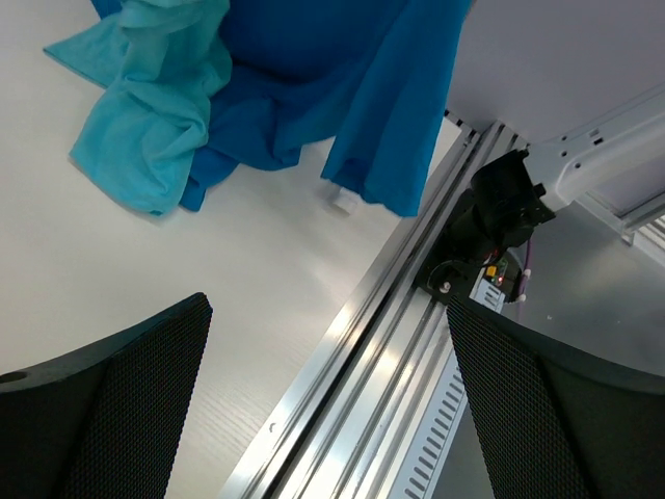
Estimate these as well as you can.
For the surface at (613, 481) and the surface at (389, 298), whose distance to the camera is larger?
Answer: the surface at (389, 298)
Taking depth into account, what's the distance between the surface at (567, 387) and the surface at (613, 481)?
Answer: 0.6 inches
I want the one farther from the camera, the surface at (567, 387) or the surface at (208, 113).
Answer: the surface at (208, 113)
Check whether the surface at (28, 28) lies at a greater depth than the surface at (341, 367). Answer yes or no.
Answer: yes
